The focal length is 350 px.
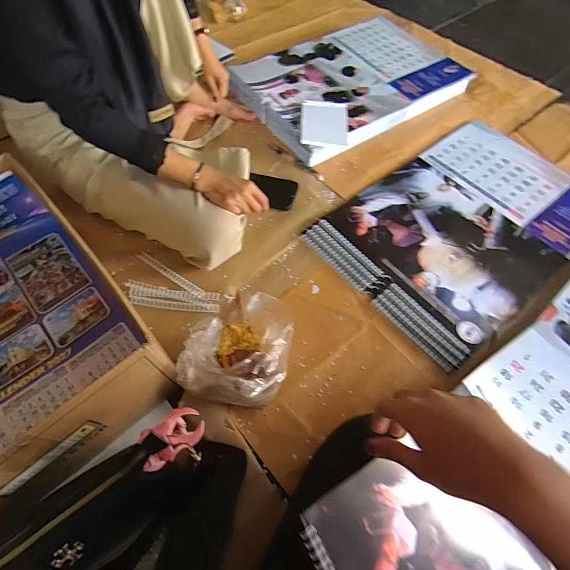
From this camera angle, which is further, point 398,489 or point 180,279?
point 180,279

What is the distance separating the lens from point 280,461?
0.511 m

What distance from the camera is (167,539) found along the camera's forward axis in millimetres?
460

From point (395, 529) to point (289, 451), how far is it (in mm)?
209

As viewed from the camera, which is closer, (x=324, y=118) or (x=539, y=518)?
(x=539, y=518)

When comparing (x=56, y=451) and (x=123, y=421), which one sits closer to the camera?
(x=56, y=451)

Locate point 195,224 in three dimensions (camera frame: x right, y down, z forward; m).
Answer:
(-0.151, -0.102, 0.591)

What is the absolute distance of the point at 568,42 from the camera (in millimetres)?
1090

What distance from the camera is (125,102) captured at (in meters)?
0.596

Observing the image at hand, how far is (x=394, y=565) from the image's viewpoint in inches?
12.58

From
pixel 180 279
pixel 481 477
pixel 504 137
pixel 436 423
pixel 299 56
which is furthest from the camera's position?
pixel 299 56

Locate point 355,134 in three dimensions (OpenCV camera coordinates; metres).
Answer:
(0.160, -0.342, 0.797)

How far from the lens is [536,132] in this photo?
0.877 meters

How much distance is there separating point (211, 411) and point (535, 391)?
0.491 metres

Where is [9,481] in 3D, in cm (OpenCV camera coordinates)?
(-30.9, 22.1, 39.3)

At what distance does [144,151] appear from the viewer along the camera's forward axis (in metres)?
0.549

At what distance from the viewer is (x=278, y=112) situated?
0.833 m

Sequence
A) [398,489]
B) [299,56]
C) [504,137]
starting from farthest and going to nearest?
[299,56] → [504,137] → [398,489]

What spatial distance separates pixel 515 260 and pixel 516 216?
0.371 ft

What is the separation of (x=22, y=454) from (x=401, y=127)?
3.127 feet

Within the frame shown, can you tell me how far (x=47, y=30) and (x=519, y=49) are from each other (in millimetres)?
1245

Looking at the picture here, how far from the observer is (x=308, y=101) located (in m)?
0.849

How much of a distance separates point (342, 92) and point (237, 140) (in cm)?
29.0
